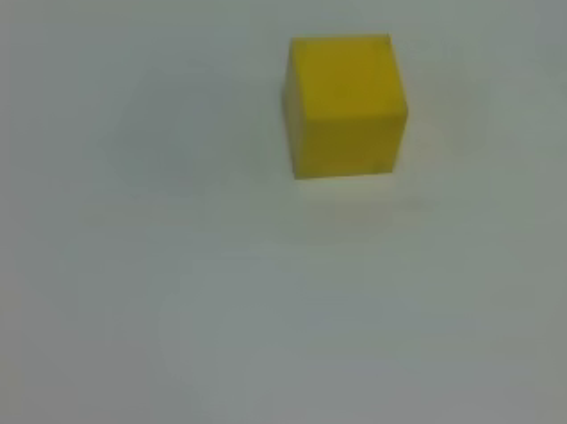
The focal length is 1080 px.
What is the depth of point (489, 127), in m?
0.413
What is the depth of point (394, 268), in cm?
37.6
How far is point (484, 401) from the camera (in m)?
0.348
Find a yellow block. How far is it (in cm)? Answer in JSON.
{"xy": [345, 106], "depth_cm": 37.0}
